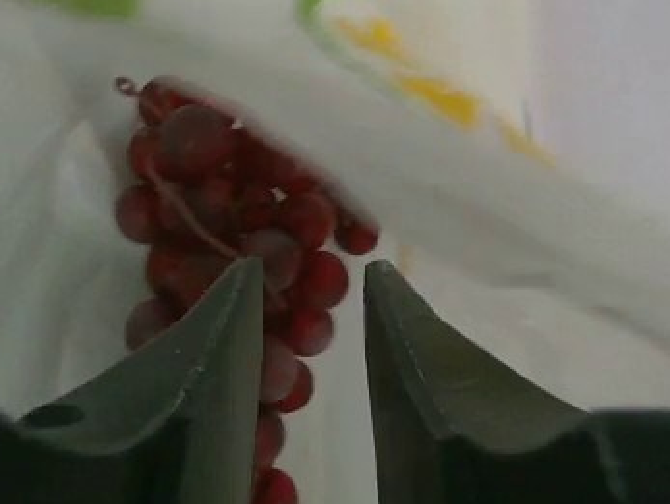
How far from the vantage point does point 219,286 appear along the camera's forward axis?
0.412ft

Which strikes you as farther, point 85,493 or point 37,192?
point 37,192

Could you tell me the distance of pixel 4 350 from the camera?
0.226m

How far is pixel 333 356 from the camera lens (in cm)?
33.0

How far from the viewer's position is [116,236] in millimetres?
254

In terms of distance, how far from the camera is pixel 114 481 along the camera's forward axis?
0.047 m

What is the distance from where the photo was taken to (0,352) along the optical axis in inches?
8.88

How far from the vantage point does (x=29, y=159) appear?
23.3 cm

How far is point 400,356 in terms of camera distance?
96 mm

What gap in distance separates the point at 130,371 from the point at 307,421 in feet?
0.771

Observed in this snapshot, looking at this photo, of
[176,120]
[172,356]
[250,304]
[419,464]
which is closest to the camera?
[419,464]

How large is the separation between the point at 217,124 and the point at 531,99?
1.057 feet

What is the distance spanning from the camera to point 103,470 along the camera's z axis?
0.045 meters

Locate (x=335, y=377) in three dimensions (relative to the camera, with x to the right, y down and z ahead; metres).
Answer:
(0.000, 0.053, 0.331)

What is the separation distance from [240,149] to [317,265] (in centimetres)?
4.4

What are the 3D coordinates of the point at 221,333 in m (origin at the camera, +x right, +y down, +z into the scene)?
(-0.016, 0.011, 0.104)

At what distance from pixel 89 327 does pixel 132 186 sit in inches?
1.98

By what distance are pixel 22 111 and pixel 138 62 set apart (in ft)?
0.155

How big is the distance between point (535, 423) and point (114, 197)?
0.666 ft

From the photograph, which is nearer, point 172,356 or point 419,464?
point 419,464

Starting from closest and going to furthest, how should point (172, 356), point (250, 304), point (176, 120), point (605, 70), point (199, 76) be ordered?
1. point (172, 356)
2. point (250, 304)
3. point (176, 120)
4. point (199, 76)
5. point (605, 70)

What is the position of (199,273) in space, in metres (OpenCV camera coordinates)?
(-0.039, 0.006, 0.217)

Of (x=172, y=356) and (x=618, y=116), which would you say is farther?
(x=618, y=116)
